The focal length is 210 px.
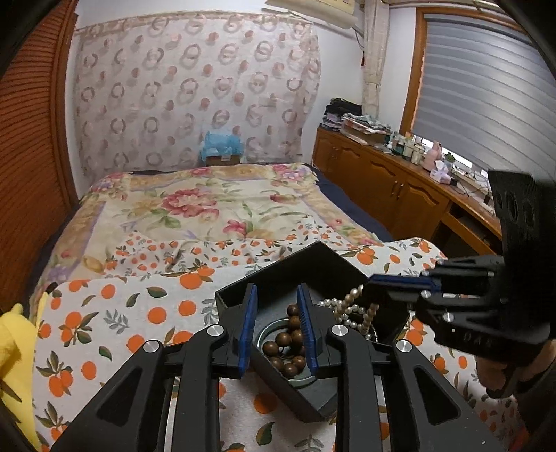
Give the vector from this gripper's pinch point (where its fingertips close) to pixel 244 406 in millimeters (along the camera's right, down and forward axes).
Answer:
(-27, 106, 4)

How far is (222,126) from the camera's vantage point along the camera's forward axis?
5.555ft

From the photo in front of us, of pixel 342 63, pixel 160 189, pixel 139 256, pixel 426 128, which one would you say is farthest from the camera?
pixel 342 63

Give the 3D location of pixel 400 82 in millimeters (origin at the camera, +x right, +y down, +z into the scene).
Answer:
(1136, -1427, 1351)

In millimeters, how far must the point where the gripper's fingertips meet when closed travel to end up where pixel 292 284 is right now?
103

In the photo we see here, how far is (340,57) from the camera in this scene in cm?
155.0

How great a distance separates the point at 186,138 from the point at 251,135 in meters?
0.600

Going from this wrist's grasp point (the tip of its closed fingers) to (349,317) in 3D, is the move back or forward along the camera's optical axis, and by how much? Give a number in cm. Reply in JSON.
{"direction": "forward", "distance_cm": 7.4}

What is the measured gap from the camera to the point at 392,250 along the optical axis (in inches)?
12.99

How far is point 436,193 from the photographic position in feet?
3.365

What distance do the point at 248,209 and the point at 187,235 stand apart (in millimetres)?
307

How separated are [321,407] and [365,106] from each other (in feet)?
7.346

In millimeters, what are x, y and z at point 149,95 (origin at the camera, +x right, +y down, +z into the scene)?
(-1061, -1169, 1234)

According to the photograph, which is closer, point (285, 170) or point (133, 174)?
point (133, 174)

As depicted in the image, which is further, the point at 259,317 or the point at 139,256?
the point at 139,256

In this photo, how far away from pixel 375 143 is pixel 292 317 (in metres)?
1.771

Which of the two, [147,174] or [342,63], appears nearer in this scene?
[147,174]

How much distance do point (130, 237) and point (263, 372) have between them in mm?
727

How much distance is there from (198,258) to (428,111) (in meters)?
2.020

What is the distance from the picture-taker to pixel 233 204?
93.5cm

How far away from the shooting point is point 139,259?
556 mm

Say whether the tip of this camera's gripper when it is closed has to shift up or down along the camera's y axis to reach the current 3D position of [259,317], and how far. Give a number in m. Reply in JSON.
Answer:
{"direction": "down", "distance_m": 0.047}

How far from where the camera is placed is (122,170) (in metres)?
1.503

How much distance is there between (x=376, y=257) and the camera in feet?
1.015

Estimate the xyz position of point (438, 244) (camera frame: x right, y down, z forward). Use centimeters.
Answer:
(111.3, 5.3, 117.6)

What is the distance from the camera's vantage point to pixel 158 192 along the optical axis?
0.970 meters

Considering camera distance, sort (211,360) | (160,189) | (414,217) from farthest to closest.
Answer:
(414,217), (160,189), (211,360)
